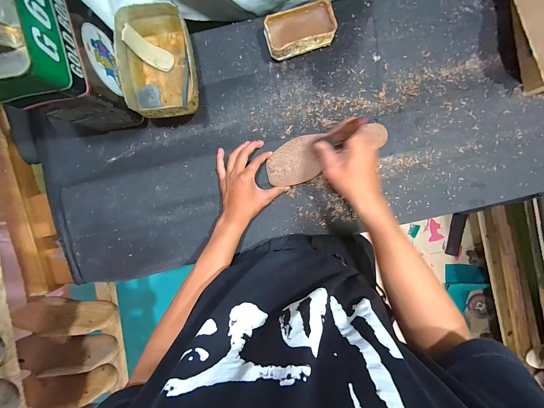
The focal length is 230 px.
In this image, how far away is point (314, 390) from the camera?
17.7cm

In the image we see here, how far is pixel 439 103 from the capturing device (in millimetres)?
474

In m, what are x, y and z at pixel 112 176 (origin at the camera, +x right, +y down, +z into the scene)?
(-0.338, -0.058, 0.494)

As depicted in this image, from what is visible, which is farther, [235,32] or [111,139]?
[111,139]

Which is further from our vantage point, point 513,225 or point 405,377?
point 513,225

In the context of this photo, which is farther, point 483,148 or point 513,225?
point 513,225

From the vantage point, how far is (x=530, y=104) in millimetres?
468

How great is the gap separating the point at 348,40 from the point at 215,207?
42.9 centimetres

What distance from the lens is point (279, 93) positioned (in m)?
0.49

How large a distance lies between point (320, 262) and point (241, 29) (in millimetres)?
464

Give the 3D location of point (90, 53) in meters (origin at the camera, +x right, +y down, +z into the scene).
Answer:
(-0.267, -0.222, 0.343)

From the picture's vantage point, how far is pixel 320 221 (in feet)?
1.60

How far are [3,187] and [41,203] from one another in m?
0.06

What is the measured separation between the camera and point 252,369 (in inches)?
7.84

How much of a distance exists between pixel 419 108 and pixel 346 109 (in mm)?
144

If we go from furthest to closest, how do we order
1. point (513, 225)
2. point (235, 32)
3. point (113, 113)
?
point (513, 225), point (235, 32), point (113, 113)

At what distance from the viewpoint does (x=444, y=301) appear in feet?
1.04

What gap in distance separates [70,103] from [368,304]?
0.49 metres

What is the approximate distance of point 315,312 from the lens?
247mm

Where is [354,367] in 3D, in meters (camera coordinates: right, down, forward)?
(0.070, 0.140, 0.199)

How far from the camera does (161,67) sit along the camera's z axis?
1.487ft

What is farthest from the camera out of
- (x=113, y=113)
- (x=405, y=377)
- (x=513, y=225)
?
(x=513, y=225)

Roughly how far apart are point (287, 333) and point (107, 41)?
0.52m
